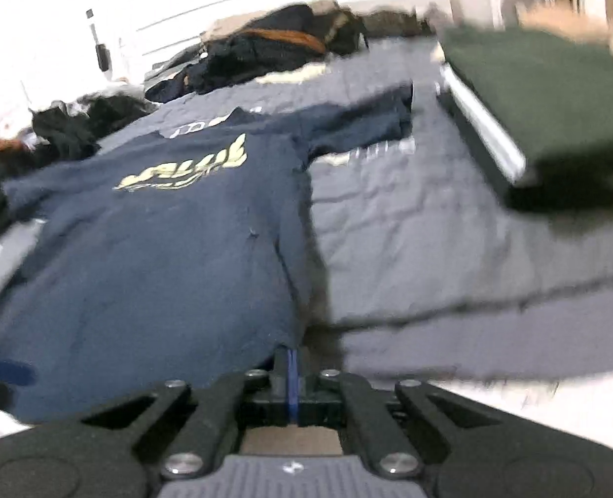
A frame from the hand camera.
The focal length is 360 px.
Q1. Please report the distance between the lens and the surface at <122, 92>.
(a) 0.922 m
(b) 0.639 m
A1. a

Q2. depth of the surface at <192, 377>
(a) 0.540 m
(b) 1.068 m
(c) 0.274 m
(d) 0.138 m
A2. c

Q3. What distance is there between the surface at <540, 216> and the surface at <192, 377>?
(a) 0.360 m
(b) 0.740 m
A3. a

